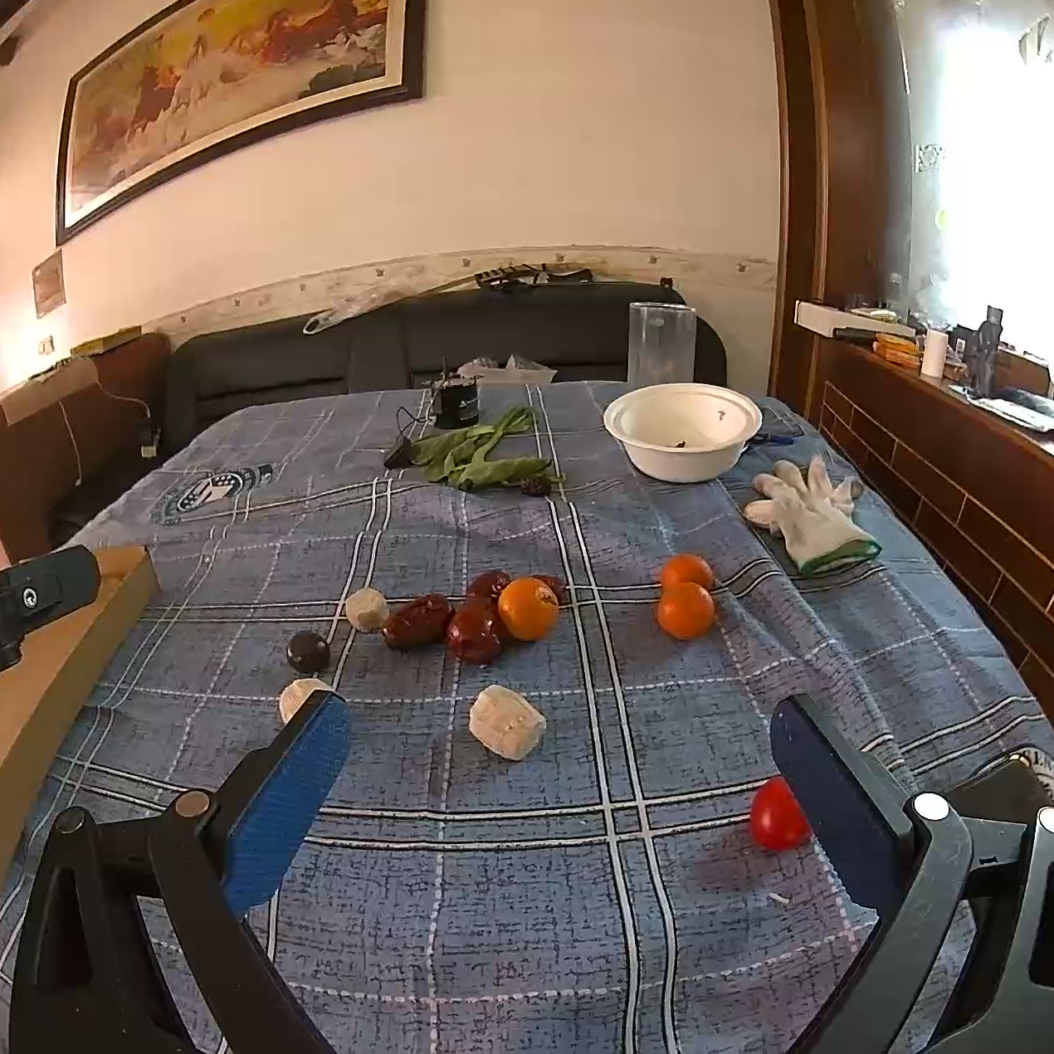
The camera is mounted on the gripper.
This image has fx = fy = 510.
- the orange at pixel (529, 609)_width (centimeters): 3.6
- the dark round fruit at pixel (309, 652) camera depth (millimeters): 263
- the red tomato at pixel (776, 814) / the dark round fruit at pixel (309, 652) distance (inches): 9.9
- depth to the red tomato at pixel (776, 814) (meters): 0.168
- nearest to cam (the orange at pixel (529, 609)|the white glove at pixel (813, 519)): orange
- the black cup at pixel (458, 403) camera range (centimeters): 59.4
